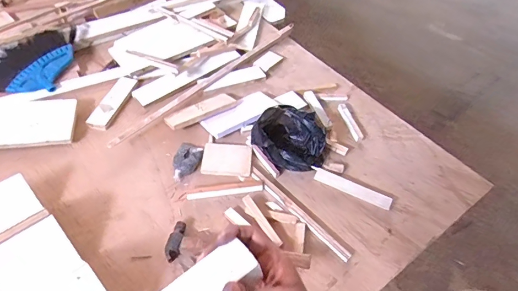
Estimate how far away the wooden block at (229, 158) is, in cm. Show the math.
Edge pixels: (202, 159), (252, 162)
Real size: about 13.3 cm
Size in the image = sqrt((252 - 202)^2 + (162 - 159)^2) = 50 px
Focal length: about 380 px
Distance = focal length * real size / size in the image = 380 * 13.3 / 50 = 101.1 cm
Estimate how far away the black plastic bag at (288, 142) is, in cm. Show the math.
Edge pixels: (250, 138), (326, 138)
Real size: about 20.3 cm
Size in the image = 326 - 250 = 76 px
Distance = focal length * real size / size in the image = 380 * 20.3 / 76 = 101.5 cm
